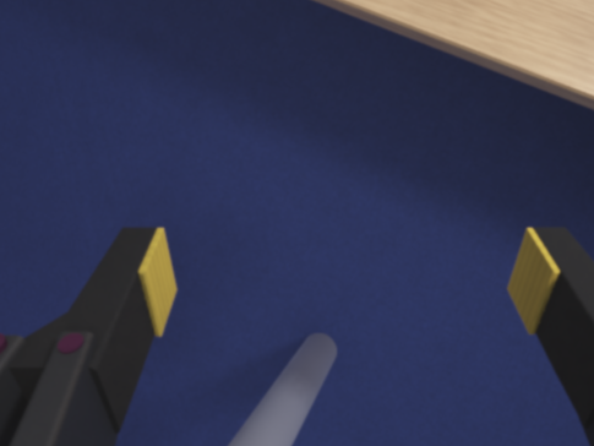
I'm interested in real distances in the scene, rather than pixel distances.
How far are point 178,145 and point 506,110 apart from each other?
863 millimetres

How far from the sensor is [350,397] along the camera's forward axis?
4.073 ft

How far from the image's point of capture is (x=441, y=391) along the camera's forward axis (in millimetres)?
1175

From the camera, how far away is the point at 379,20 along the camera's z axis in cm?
34.4

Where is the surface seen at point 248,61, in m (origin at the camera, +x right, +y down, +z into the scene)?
(-0.132, -0.432, 1.223)

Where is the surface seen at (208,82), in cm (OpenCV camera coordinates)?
(-24.1, -38.5, 126.0)

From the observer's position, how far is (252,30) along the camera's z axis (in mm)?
1210

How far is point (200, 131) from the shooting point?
1281 mm

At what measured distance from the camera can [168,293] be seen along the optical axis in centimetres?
13.4

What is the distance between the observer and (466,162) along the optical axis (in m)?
1.10

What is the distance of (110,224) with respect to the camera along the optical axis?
1388 millimetres

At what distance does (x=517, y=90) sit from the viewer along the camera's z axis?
3.443ft

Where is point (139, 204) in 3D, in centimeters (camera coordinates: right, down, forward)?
(-45.0, -5.7, 135.6)
